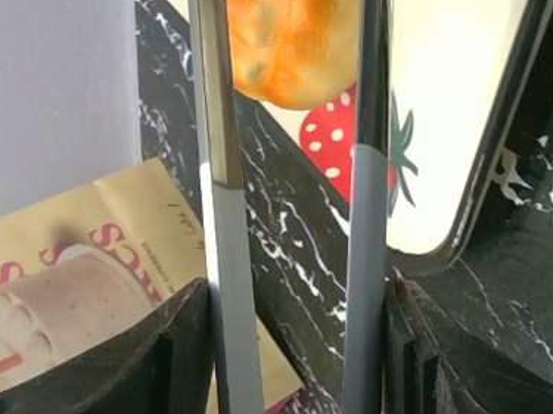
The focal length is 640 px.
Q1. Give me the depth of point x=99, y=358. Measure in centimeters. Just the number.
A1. 10.1

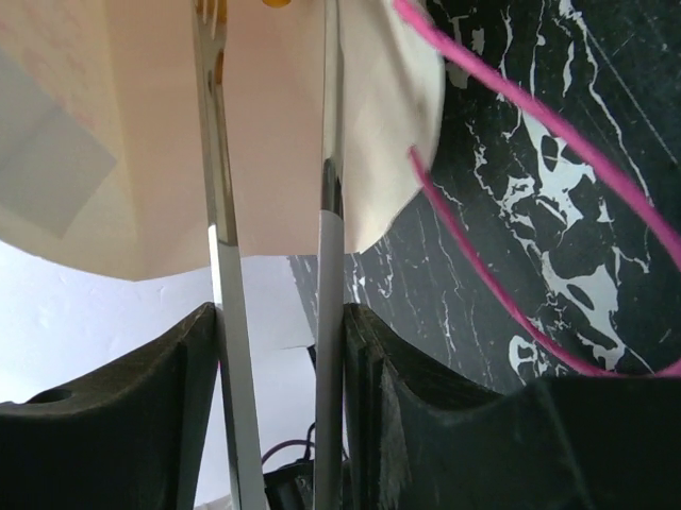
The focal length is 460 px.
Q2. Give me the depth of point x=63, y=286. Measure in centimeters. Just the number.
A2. 67.3

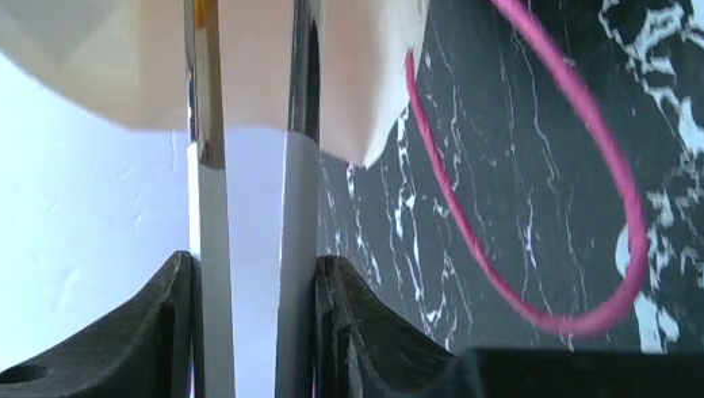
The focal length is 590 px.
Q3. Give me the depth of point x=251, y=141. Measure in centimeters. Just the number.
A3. 74.5

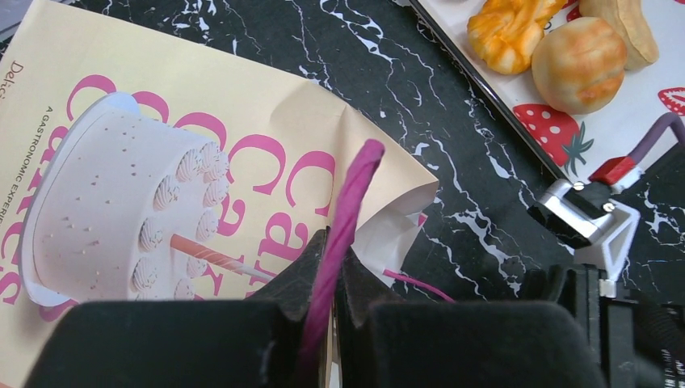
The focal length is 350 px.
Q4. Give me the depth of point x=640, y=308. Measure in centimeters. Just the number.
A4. 18.0

